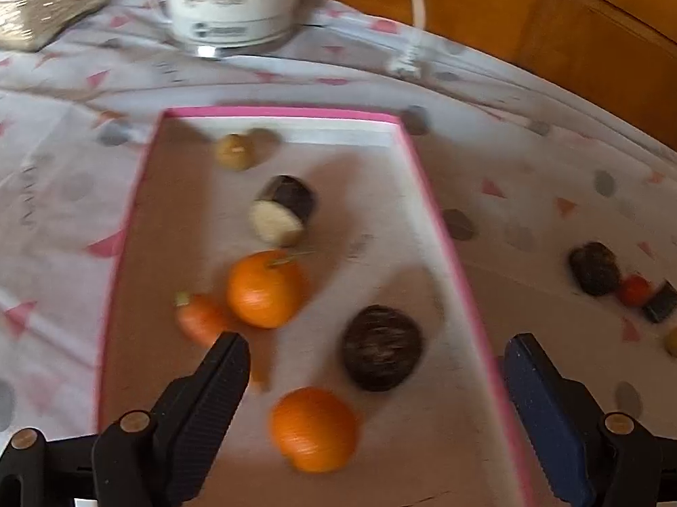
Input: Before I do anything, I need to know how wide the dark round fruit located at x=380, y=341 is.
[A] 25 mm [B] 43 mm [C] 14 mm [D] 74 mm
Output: [B]
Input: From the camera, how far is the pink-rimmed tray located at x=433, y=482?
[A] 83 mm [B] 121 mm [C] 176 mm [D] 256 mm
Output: [C]
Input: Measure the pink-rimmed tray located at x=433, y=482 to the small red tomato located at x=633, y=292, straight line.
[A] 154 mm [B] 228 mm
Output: [B]
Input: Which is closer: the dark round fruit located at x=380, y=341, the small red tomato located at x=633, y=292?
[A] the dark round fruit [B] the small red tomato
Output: [A]
